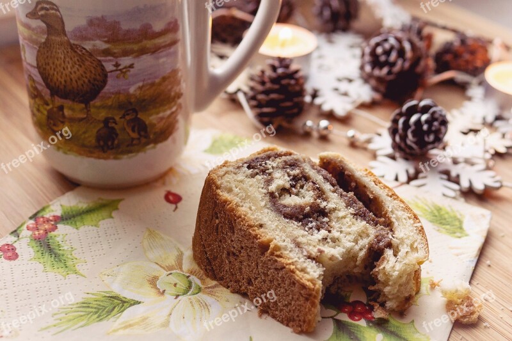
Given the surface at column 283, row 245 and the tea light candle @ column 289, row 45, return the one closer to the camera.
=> the surface at column 283, row 245
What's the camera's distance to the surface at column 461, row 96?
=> approximately 545mm
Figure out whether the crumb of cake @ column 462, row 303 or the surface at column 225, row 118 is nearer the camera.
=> the crumb of cake @ column 462, row 303
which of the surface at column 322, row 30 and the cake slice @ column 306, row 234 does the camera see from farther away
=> the surface at column 322, row 30
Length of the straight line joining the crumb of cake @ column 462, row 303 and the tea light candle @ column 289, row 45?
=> approximately 232mm
